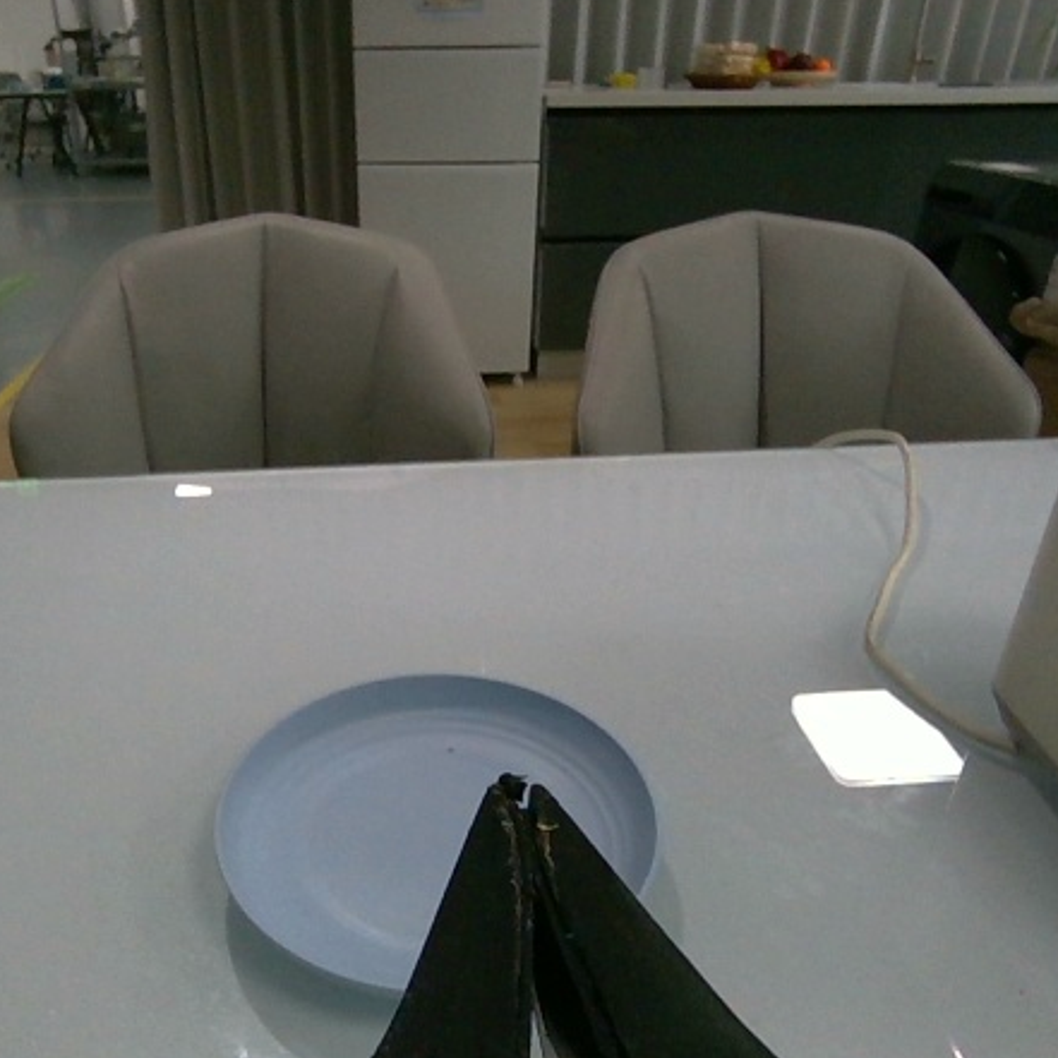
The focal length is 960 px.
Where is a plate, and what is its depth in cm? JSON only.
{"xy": [361, 809], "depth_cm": 46.1}
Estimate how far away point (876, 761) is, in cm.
48.8
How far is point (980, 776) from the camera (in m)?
0.475
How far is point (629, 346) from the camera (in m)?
0.959
